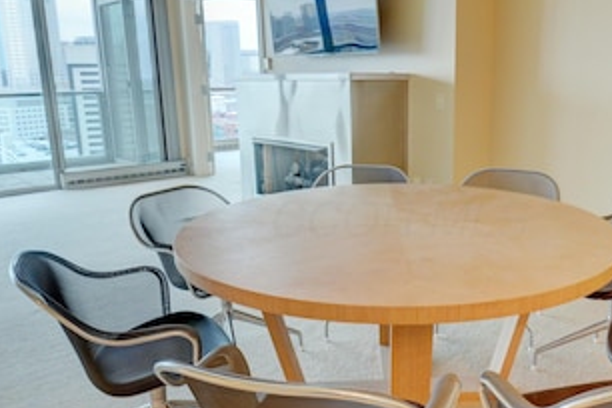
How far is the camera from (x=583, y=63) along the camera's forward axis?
396cm

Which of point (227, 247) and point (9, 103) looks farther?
point (9, 103)

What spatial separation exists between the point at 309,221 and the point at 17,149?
608 centimetres

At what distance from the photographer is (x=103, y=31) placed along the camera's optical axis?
7.47 m

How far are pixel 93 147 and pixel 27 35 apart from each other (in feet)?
4.45

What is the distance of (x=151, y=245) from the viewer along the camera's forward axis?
2518 millimetres

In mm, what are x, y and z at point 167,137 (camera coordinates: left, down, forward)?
(1688, -837, 7865)

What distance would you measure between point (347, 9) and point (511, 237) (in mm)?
3440

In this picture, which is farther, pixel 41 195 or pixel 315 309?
pixel 41 195

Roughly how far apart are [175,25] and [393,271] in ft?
22.2

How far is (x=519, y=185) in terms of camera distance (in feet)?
9.68

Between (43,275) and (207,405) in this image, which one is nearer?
(207,405)

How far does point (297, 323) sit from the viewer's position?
335 centimetres

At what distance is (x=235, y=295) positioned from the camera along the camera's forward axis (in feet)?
4.94

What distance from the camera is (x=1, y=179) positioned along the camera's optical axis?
735 centimetres

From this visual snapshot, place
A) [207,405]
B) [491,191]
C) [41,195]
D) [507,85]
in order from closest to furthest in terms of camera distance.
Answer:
1. [207,405]
2. [491,191]
3. [507,85]
4. [41,195]

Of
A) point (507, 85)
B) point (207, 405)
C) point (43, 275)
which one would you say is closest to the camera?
point (207, 405)

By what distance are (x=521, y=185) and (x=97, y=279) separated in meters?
2.03

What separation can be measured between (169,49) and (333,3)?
3308mm

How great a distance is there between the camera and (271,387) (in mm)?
1043

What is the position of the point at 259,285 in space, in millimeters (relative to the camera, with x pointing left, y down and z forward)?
(108, 205, 1516)

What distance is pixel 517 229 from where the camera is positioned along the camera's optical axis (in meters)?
1.93

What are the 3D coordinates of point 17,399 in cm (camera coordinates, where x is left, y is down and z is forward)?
(117, 81, 265)
